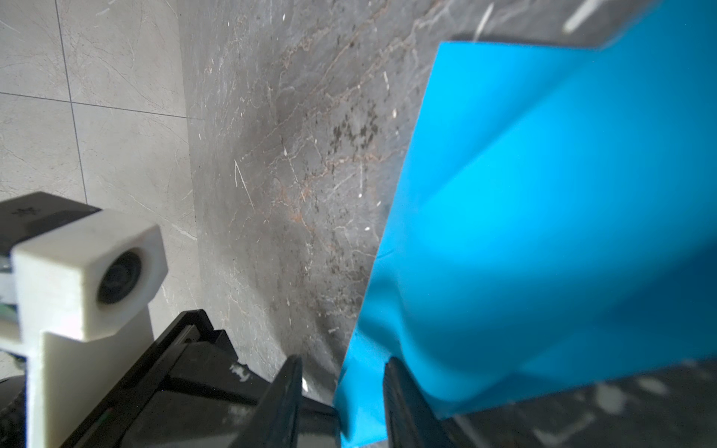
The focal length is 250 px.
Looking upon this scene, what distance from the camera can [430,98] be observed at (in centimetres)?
7.3

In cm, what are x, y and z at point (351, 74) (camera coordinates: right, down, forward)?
(0.3, -5.7, 10.2)

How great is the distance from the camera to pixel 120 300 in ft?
0.285

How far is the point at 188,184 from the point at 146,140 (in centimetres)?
11.3

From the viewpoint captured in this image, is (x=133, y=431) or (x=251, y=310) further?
(x=251, y=310)

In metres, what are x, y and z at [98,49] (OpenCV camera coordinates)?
(-0.463, -0.311, 0.476)

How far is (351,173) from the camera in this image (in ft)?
0.352

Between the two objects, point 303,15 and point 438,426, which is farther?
point 303,15

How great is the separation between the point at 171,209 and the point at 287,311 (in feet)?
1.786

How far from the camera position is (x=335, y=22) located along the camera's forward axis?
10.7 cm

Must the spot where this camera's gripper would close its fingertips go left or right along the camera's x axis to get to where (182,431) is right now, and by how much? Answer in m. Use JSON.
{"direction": "left", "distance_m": 0.061}

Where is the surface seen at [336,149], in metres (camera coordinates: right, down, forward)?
(-0.003, -0.032, 0.114)

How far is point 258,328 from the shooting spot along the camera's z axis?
235 mm

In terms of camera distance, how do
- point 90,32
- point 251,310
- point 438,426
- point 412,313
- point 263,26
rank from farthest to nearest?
point 90,32, point 251,310, point 263,26, point 412,313, point 438,426

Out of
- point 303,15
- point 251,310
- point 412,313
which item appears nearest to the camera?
point 412,313

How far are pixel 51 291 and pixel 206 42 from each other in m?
0.328

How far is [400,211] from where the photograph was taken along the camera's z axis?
8.6cm

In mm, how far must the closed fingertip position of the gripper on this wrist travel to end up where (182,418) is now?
67

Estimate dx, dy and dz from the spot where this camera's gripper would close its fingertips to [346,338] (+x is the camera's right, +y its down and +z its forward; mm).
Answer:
(2, 1, 28)

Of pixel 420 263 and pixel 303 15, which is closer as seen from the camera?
pixel 420 263

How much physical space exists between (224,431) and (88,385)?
0.179 feet

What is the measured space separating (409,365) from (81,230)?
0.375 ft

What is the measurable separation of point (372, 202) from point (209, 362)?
0.348 ft

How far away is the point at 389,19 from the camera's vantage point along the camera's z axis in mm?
84

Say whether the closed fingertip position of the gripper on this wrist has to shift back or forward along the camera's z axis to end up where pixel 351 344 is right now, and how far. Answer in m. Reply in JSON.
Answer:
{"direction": "forward", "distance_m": 0.020}

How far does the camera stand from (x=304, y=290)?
0.502 feet

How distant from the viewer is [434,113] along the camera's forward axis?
7.3 cm
